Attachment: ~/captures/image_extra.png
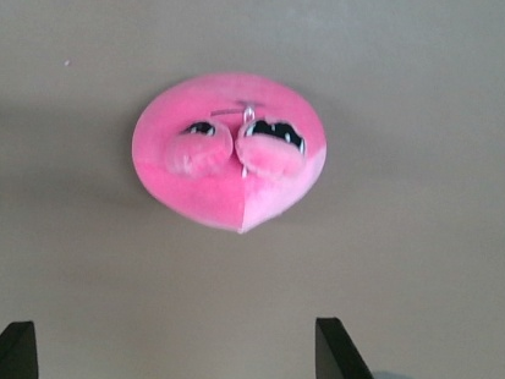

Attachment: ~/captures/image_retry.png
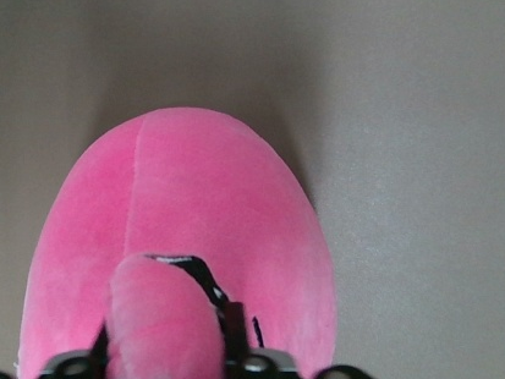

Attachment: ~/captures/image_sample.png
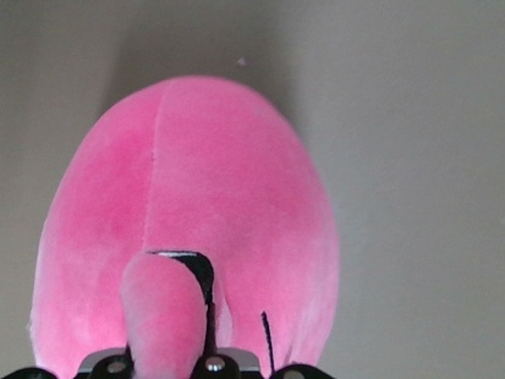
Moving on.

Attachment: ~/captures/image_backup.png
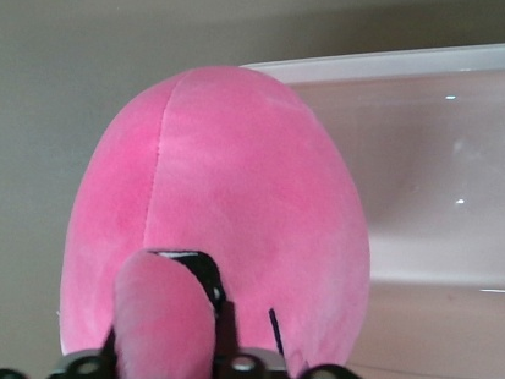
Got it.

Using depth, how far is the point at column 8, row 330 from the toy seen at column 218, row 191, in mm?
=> approx. 515 mm
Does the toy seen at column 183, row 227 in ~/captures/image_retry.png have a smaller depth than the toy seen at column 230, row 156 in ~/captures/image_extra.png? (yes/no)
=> yes
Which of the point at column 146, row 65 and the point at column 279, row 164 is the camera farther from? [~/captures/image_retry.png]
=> the point at column 146, row 65
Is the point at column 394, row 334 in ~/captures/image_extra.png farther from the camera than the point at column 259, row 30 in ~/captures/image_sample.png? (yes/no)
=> yes
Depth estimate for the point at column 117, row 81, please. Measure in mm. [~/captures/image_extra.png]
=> approx. 514 mm
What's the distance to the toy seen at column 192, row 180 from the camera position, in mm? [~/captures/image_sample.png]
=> approx. 190 mm
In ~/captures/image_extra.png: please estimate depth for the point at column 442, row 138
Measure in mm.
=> approx. 551 mm
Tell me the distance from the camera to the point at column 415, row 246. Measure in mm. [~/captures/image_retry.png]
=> approx. 293 mm
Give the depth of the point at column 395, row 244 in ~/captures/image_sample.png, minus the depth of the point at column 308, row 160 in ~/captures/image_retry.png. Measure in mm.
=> 81 mm
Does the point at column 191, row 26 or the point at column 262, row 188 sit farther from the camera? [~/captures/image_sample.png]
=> the point at column 191, row 26
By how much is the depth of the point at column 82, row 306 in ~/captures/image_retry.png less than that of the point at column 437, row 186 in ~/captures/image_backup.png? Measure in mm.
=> 258 mm
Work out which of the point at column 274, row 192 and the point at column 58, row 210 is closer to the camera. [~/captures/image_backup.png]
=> the point at column 274, row 192
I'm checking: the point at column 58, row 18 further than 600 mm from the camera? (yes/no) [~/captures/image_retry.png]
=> no
